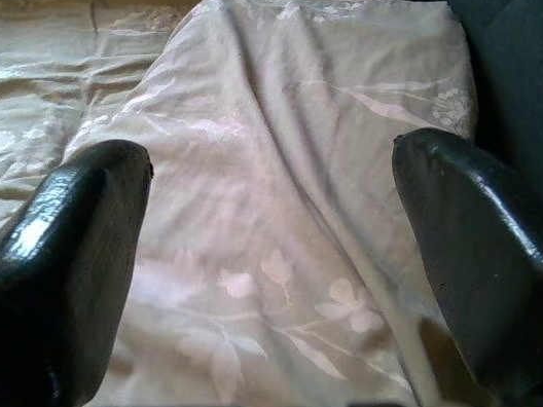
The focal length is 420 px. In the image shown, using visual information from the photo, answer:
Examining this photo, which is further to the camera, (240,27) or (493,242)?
(240,27)

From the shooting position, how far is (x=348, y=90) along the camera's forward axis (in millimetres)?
389

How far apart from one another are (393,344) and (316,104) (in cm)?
22.8

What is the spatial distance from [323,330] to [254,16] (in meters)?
0.385

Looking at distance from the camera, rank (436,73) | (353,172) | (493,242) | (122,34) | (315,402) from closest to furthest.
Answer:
(493,242) → (315,402) → (353,172) → (436,73) → (122,34)

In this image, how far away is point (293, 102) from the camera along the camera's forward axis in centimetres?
38.4

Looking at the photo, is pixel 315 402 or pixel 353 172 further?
pixel 353 172

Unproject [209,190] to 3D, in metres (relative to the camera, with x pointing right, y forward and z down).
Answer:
(-0.050, 0.327, -0.010)

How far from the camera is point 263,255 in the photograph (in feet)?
0.921

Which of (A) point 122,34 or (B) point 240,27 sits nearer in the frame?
(B) point 240,27

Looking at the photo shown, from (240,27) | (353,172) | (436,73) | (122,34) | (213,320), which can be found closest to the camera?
(213,320)

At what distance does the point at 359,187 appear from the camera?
1.027 feet

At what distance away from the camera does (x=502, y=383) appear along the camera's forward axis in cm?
6.7

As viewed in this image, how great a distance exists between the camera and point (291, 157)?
33.8 centimetres

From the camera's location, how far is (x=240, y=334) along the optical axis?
242 millimetres

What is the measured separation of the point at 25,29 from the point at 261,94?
1.808 feet

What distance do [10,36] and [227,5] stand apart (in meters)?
0.433

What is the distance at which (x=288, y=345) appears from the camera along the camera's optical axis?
9.30 inches

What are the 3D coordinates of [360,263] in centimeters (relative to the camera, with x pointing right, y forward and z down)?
(5.7, 26.6, 3.9)

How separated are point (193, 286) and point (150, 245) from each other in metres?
0.050

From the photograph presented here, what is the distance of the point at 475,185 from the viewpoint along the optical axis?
6.9 cm

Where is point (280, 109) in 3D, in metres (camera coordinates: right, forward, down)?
(0.007, 0.377, -0.086)

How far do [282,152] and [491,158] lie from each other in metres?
0.274
